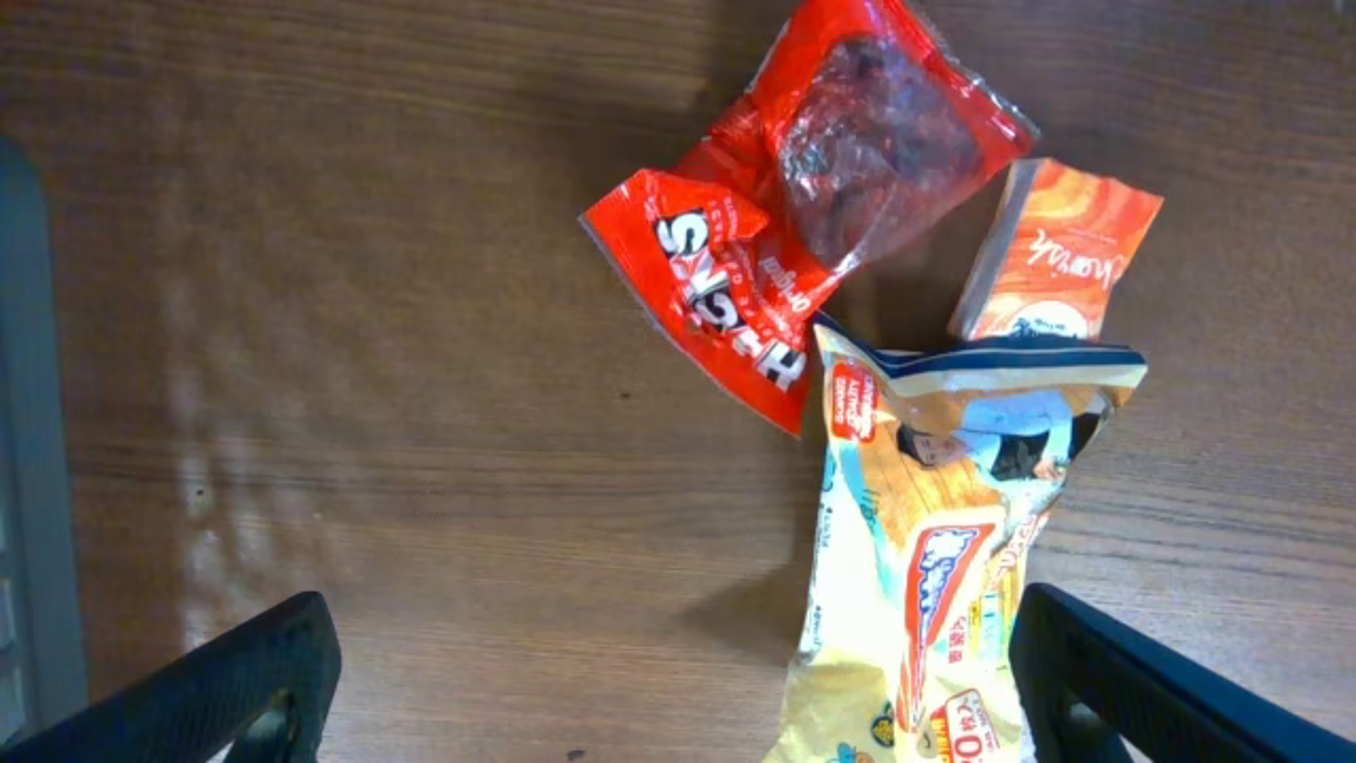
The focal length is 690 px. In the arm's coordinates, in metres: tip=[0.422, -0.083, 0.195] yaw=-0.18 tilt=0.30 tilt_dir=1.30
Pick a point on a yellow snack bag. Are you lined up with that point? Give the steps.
Yellow snack bag: pixel (962, 424)
Where the gripper would land: (665, 388)
Gap right in the image ≈ 0.107 m
Gap up in the image ≈ -0.004 m
Image right, in the arm's axes = (cos(yaw), sin(yaw)) = (cos(-0.18), sin(-0.18)) = (0.984, -0.179)
Image up, in the arm's axes = (-sin(yaw), cos(yaw)) = (0.179, 0.984)
Move = gap right * image right + gap up * image up = 0.107 * (0.984, -0.179) + (-0.004) * (0.179, 0.984) = (0.105, -0.023) m
New position = tip + move = (0.422, -0.083) + (0.105, -0.023) = (0.527, -0.106) m
Distance to move = sqrt(0.105^2 + (-0.023)^2) = 0.107 m
Lined up (within 0.02 m)? 0.107 >= 0.02, so no
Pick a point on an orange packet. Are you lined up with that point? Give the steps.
Orange packet: pixel (1075, 219)
Where the gripper would land: (665, 388)
Gap right in the image ≈ 0.153 m
Gap up in the image ≈ 0.071 m
Image right, in the arm's axes = (cos(yaw), sin(yaw)) = (cos(-0.18), sin(-0.18)) = (0.984, -0.179)
Image up, in the arm's axes = (-sin(yaw), cos(yaw)) = (0.179, 0.984)
Move = gap right * image right + gap up * image up = 0.153 * (0.984, -0.179) + 0.071 * (0.179, 0.984) = (0.163, 0.042) m
New position = tip + move = (0.422, -0.083) + (0.163, 0.042) = (0.585, -0.041) m
Distance to move = sqrt(0.163^2 + 0.042^2) = 0.168 m
Lined up (within 0.02 m)? 0.168 >= 0.02, so no
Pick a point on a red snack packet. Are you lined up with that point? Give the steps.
Red snack packet: pixel (869, 134)
Where the gripper would land: (665, 388)
Gap right in the image ≈ 0.072 m
Gap up in the image ≈ 0.098 m
Image right, in the arm's axes = (cos(yaw), sin(yaw)) = (cos(-0.18), sin(-0.18)) = (0.984, -0.179)
Image up, in the arm's axes = (-sin(yaw), cos(yaw)) = (0.179, 0.984)
Move = gap right * image right + gap up * image up = 0.072 * (0.984, -0.179) + 0.098 * (0.179, 0.984) = (0.088, 0.084) m
New position = tip + move = (0.422, -0.083) + (0.088, 0.084) = (0.510, 0.001) m
Distance to move = sqrt(0.088^2 + 0.084^2) = 0.122 m
Lined up (within 0.02 m)? 0.122 >= 0.02, so no
